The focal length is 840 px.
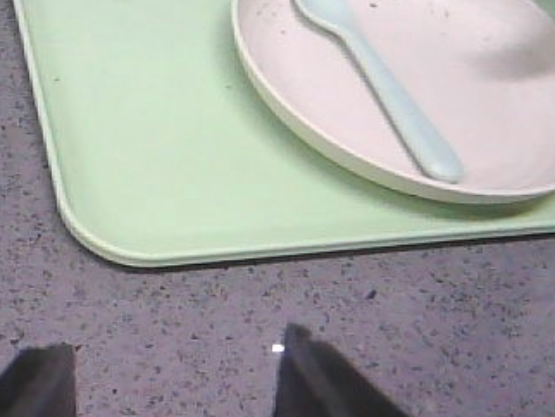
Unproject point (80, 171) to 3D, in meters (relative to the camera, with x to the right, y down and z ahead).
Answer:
(-0.085, -0.016, 0.358)

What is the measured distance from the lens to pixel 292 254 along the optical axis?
35.5 cm

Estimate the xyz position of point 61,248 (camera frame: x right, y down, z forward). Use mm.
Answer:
(-86, 16, 329)

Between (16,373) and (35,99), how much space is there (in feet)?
0.916

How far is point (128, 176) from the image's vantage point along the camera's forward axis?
1.194ft

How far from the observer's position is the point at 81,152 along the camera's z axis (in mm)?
366

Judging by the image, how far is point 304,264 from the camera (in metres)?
0.363

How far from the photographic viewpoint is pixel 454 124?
44.7cm

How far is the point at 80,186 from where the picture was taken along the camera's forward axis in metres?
0.352

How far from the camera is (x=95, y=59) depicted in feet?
1.341

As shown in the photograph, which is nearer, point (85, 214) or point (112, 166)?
point (85, 214)

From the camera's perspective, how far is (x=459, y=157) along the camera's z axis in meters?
0.429

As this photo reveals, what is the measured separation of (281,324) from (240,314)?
1.7 cm

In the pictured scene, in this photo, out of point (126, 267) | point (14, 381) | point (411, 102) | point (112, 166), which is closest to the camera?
point (14, 381)

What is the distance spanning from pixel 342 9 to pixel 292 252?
0.595 feet

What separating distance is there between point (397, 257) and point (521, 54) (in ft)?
0.582

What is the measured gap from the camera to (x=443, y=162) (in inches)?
16.17

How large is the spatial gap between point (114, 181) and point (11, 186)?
4.4cm

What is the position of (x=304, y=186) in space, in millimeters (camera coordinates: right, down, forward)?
(12, -10, 391)

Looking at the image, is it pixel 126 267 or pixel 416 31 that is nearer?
pixel 126 267

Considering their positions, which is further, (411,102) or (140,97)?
(411,102)

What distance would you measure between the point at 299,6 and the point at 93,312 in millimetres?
229

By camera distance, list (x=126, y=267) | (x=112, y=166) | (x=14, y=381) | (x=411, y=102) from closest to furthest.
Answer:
(x=14, y=381) → (x=126, y=267) → (x=112, y=166) → (x=411, y=102)
